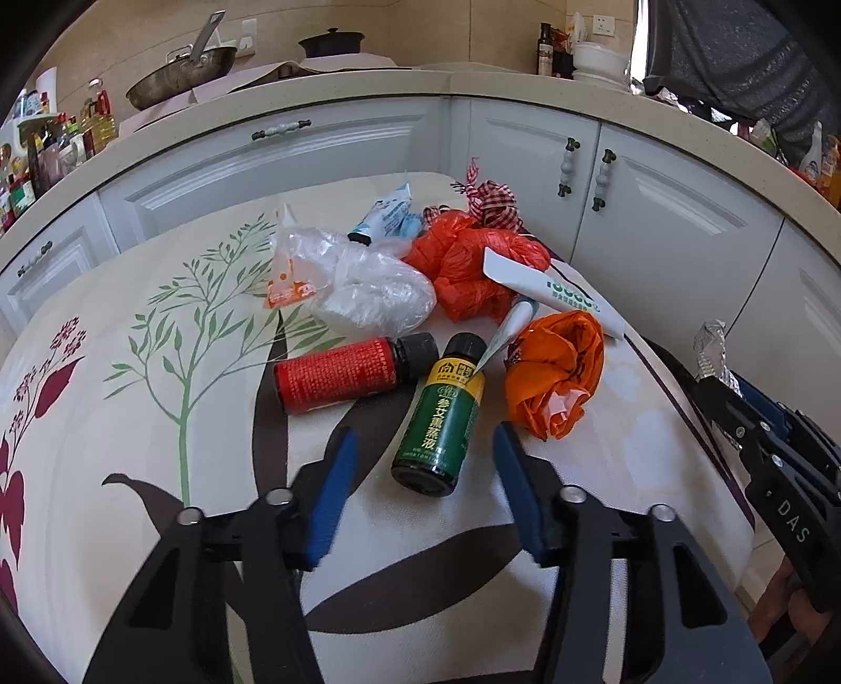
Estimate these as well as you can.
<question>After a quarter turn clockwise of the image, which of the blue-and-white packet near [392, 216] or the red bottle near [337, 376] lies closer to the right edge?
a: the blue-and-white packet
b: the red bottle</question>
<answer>a</answer>
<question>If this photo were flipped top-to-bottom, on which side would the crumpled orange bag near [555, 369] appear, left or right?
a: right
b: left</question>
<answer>a</answer>
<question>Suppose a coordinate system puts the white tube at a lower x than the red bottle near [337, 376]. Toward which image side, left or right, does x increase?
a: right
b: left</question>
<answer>b</answer>
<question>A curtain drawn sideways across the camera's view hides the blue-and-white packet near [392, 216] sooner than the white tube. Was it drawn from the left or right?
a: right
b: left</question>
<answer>b</answer>
